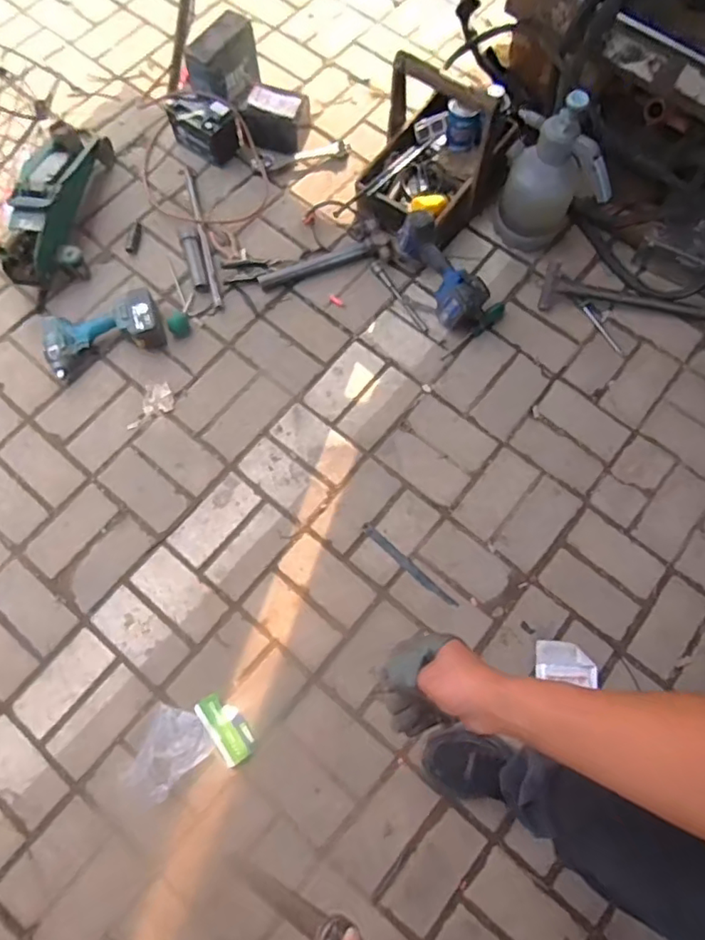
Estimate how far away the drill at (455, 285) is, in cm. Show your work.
Edges: (409, 213), (474, 328)
Real span across the view ≈ 28.4 cm
Span in the image = √((474 − 409)² + (328 − 213)²) = 132 px
Focal length ≈ 560 px
Distance = focal length × real span / span in the image = 560 × 28.4 / 132 = 120.5 cm
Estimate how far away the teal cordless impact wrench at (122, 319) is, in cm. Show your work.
Edges: (43, 353), (161, 314)
Real span across the view ≈ 26.7 cm
Span in the image = √((161 − 43)² + (353 − 314)²) = 124 px
Distance = focal length × real span / span in the image = 560 × 26.7 / 124 = 120.6 cm
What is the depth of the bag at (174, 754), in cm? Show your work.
Edges: (196, 715), (136, 793)
Real span across the view ≈ 17.4 cm
Span in the image = √((196 − 136)² + (793 − 715)²) = 98 px
Distance = focal length × real span / span in the image = 560 × 17.4 / 98 = 99.4 cm
